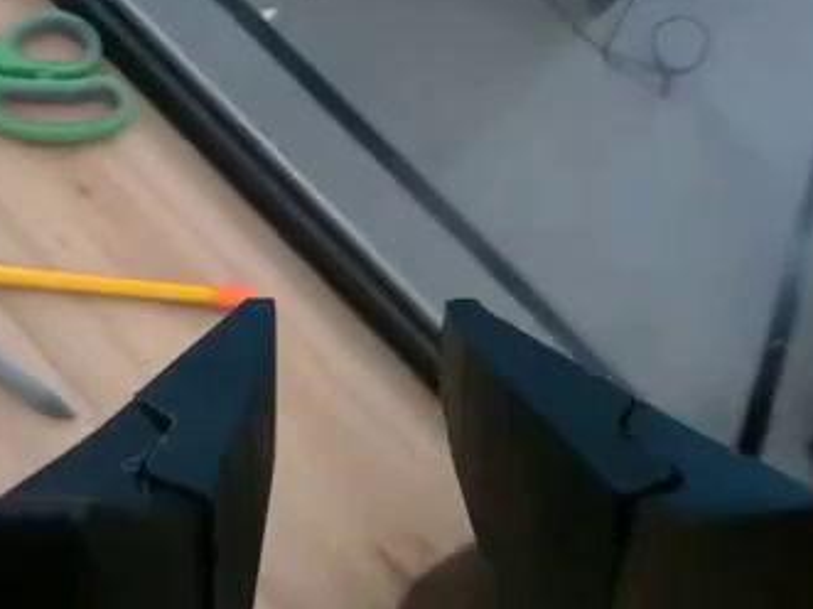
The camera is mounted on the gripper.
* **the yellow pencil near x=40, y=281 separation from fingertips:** 9.9 in
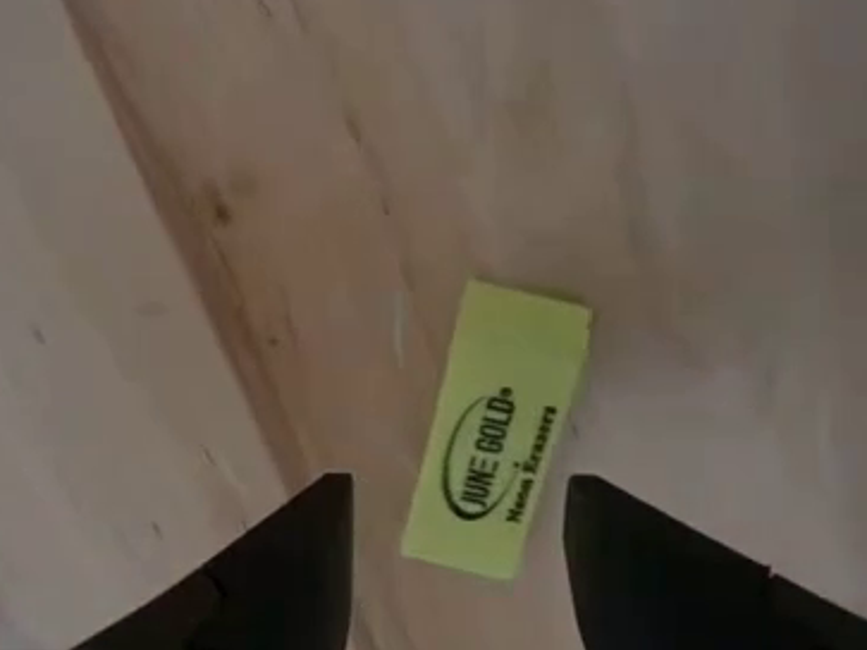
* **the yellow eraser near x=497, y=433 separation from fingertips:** 0.9 in
